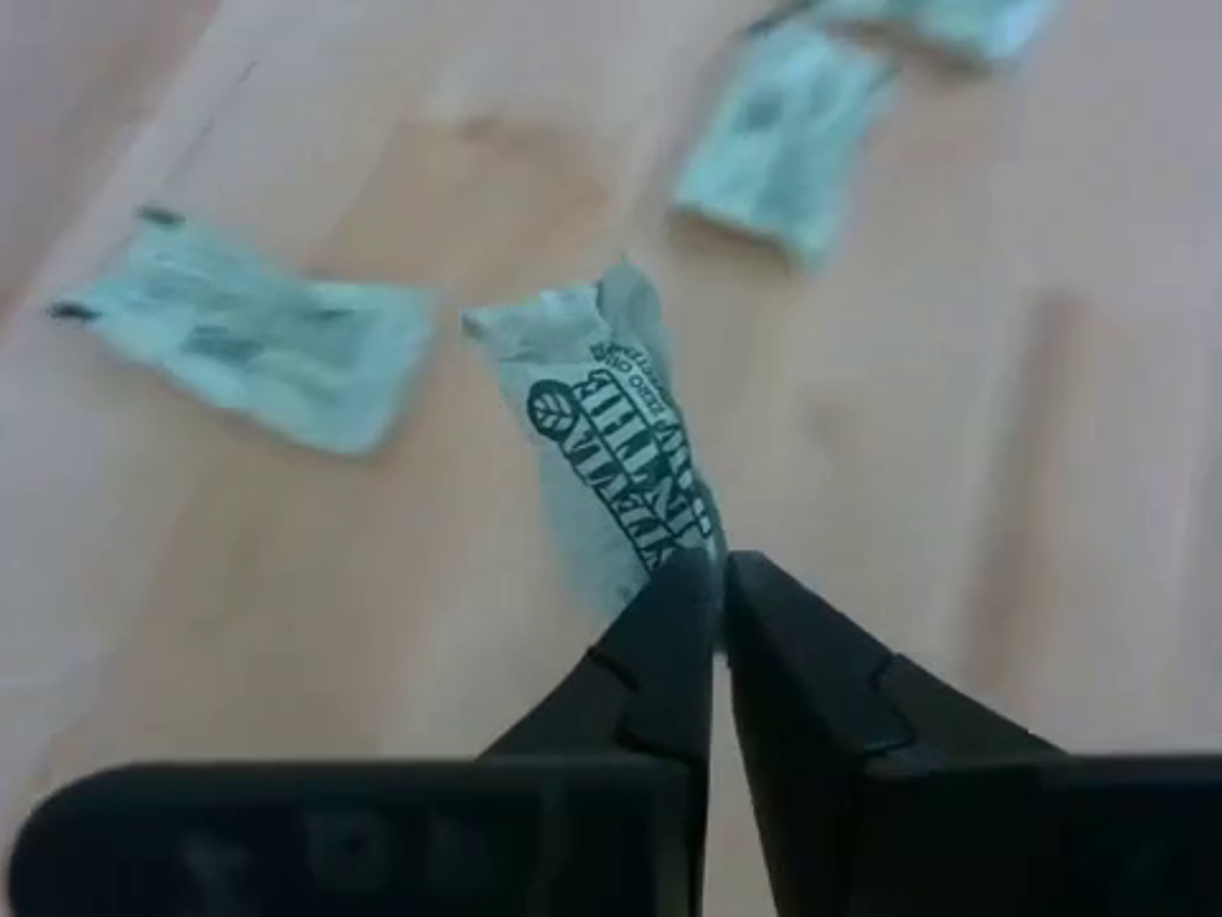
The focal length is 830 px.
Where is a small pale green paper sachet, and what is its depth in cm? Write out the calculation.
Location: (296, 352)
Edge pixels: (91, 284), (412, 383)
Apparent size = sqrt((412 - 91)^2 + (383 - 284)^2) = 336 px
Real size: about 5.8 cm
Depth = focal length * real size / apparent size = 830 * 5.8 / 336 = 14.3 cm
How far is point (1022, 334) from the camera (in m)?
0.167
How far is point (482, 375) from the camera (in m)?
0.151
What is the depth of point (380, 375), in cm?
14.5
